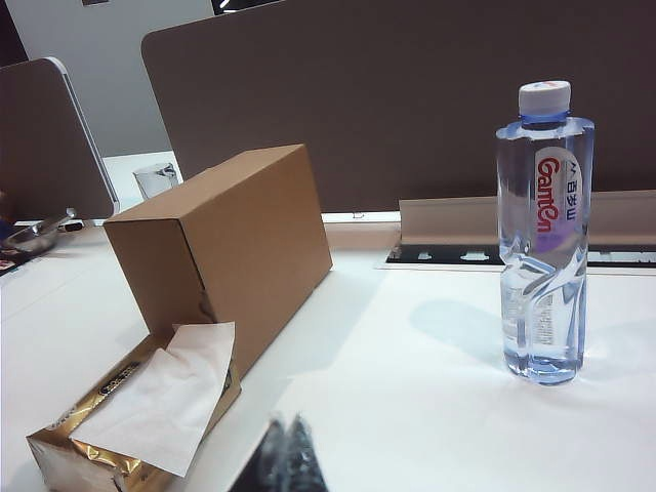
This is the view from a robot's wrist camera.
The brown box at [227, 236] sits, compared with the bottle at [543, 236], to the left in the photo.
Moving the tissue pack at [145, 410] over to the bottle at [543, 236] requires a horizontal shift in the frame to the right.
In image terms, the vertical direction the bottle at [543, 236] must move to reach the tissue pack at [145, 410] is down.
